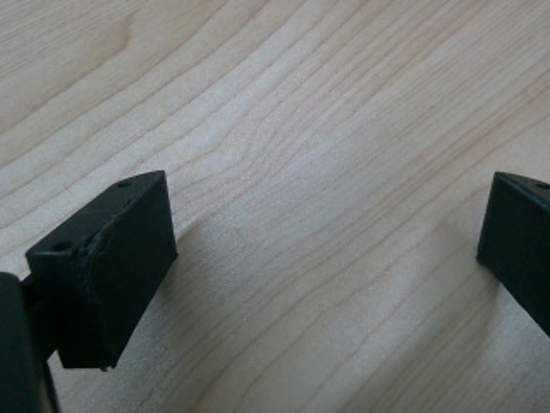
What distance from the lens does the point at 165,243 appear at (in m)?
0.094

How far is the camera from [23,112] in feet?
0.438

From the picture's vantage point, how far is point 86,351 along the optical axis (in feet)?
0.223

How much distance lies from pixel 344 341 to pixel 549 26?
5.73 inches

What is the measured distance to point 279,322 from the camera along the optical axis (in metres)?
0.101

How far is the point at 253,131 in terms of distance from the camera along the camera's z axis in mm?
125

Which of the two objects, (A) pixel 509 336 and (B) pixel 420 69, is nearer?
(A) pixel 509 336

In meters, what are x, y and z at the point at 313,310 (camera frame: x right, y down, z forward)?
(0.011, 0.028, 0.101)

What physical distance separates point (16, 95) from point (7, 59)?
0.059 ft

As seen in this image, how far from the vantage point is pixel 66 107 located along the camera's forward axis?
0.133 m

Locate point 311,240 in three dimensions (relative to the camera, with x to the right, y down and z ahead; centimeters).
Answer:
(1.1, 1.0, 10.9)

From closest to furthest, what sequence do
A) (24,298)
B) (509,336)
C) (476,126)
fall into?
(24,298) < (509,336) < (476,126)

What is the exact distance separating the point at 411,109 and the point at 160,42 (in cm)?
9.6

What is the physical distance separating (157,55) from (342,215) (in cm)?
9.1

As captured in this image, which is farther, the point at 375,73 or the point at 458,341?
the point at 375,73

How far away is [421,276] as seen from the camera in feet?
0.339

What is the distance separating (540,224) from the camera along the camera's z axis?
72 millimetres

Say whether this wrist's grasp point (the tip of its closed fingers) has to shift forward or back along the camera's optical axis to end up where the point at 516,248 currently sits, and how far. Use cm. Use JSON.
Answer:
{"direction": "back", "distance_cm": 2.7}

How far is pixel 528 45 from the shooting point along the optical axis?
13.5cm

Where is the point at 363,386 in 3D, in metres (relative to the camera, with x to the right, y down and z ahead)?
(0.023, 0.046, 0.093)

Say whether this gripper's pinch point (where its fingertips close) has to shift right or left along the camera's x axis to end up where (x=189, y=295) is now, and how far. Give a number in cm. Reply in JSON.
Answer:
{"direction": "left", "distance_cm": 3.7}

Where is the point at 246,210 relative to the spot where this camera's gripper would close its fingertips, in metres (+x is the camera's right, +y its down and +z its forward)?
(-0.022, 0.006, 0.007)

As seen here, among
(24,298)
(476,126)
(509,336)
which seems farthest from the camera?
(476,126)

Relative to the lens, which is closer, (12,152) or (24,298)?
(24,298)

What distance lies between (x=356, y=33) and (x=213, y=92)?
0.194 feet

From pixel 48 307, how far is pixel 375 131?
0.101 metres

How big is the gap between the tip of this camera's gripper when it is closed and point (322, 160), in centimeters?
1.6
